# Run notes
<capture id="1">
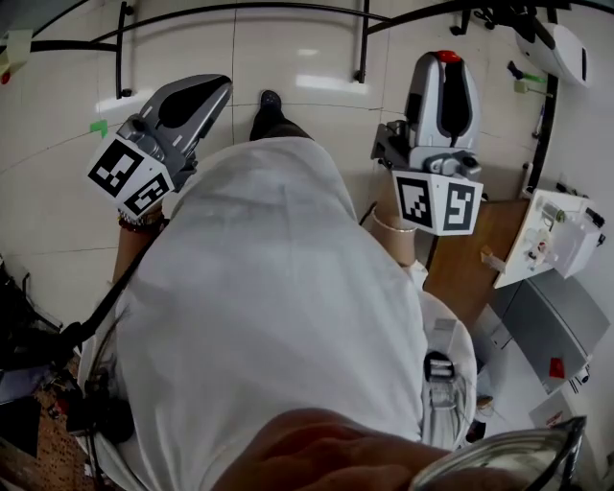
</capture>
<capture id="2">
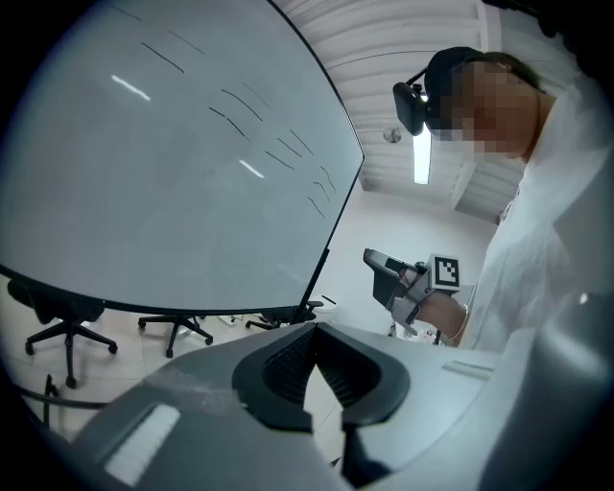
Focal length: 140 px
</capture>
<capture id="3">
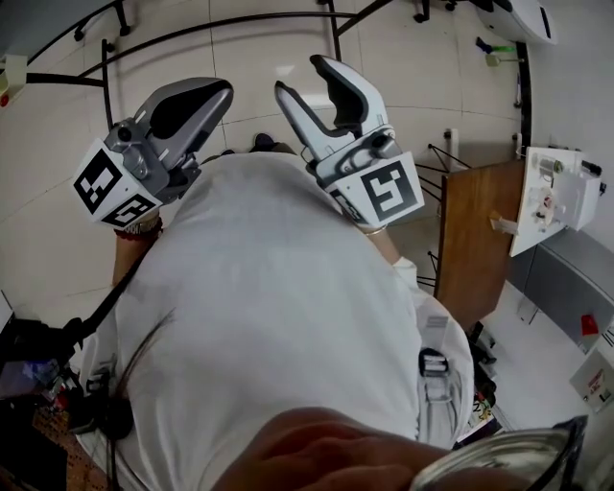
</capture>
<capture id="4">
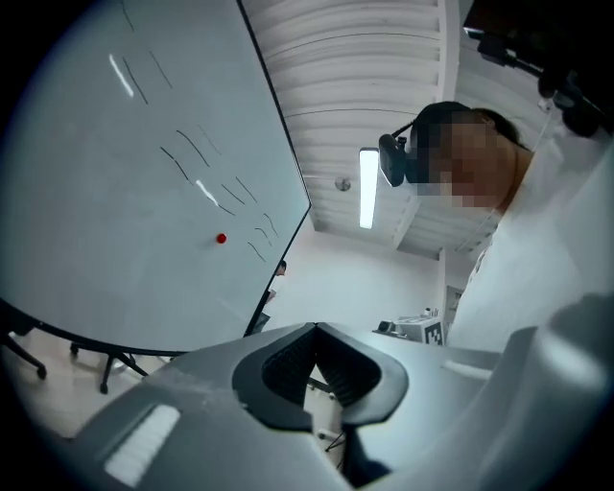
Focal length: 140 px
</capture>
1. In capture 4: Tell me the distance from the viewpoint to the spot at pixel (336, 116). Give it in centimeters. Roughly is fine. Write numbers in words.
one hundred thirty-two centimetres
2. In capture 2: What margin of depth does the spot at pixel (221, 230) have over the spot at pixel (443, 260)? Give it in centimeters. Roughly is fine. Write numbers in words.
ten centimetres
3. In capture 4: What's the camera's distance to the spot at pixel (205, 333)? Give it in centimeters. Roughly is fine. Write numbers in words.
forty-one centimetres
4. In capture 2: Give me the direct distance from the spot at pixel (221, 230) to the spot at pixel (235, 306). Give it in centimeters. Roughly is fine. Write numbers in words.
twenty-four centimetres
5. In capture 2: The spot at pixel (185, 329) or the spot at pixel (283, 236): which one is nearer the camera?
the spot at pixel (283, 236)
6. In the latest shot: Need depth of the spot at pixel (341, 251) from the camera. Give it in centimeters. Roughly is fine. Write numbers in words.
two hundred eighty centimetres
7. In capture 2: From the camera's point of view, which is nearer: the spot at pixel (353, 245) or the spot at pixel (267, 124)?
the spot at pixel (267, 124)
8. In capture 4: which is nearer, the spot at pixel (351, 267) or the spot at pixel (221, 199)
the spot at pixel (221, 199)
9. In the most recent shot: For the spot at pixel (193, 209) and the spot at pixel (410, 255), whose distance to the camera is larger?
the spot at pixel (410, 255)
